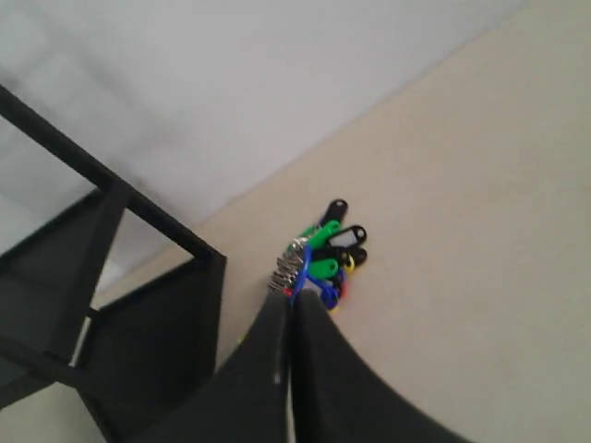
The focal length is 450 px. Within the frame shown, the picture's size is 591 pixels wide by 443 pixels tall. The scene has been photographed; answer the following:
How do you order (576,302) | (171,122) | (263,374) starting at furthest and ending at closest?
1. (171,122)
2. (576,302)
3. (263,374)

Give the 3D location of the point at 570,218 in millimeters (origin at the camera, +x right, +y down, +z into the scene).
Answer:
(213, 12, 355)

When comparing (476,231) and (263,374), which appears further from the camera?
(476,231)

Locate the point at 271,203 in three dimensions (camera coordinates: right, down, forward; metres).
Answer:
(-0.031, 0.000, 0.627)

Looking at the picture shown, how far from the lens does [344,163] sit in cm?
58.2

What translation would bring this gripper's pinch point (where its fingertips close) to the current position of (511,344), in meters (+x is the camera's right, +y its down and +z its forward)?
(0.153, 0.068, 0.203)

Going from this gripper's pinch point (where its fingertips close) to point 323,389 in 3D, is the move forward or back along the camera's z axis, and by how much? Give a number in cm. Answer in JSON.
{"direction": "back", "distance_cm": 4.7}

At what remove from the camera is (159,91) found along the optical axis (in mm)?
564

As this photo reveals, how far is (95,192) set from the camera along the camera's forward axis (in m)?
0.511

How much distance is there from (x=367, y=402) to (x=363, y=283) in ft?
1.237

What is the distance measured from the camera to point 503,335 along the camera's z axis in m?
0.330

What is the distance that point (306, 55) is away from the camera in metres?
0.562

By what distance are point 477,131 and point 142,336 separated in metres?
0.465

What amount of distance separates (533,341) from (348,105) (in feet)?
1.266

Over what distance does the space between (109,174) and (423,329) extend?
0.349 meters

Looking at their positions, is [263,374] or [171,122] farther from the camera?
[171,122]

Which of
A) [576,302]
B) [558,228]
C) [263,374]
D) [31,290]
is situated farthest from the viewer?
[31,290]

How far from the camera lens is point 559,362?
0.977 feet

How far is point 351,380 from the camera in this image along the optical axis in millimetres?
76

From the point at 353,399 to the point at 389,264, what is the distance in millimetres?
375

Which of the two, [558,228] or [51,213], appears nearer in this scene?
[558,228]

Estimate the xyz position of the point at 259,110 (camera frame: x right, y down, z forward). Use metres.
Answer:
(-0.046, -0.122, 0.599)

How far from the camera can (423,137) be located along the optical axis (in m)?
0.524

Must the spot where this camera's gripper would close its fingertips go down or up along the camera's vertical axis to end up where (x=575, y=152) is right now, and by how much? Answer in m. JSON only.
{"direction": "up", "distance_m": 0.075}

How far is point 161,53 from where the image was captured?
53.5 centimetres

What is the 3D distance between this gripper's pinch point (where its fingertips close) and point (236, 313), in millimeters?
420

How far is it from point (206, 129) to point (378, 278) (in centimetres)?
31.2
